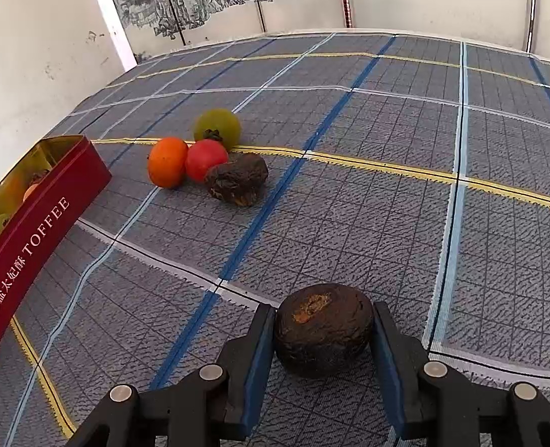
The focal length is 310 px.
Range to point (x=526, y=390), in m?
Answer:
Around 0.051 m.
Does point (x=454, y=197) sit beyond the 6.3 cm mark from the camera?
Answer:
yes
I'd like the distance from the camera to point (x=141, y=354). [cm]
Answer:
It's about 13.5 cm away.
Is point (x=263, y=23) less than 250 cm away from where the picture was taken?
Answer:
yes
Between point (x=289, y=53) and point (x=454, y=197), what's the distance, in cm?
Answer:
Looks like 33.9 cm.
